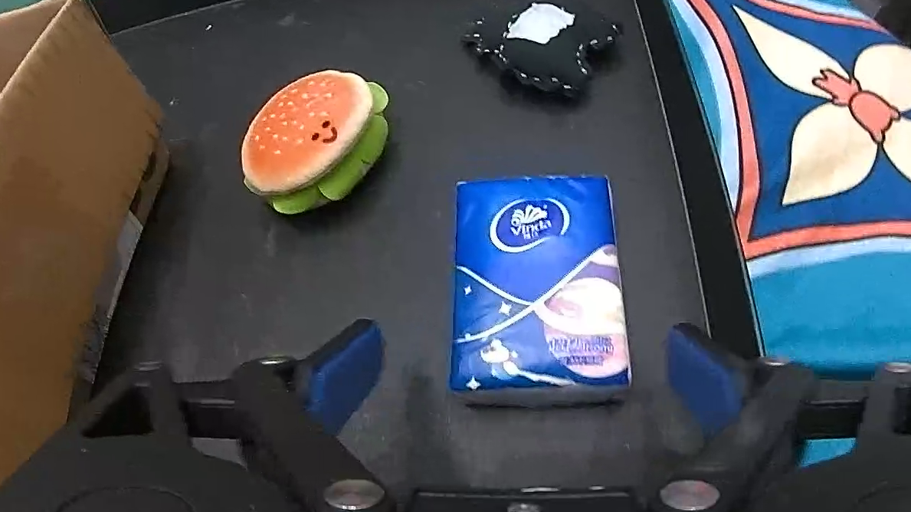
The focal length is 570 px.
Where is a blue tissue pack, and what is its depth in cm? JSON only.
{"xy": [539, 292], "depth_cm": 13.5}
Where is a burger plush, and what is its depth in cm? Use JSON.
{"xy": [312, 140], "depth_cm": 18.7}
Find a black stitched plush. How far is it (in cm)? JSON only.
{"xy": [545, 47], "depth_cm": 22.1}
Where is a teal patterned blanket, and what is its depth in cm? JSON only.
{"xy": [889, 185], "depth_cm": 19.9}
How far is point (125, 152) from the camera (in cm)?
17.8
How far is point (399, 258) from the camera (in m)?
0.19
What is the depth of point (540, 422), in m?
0.16
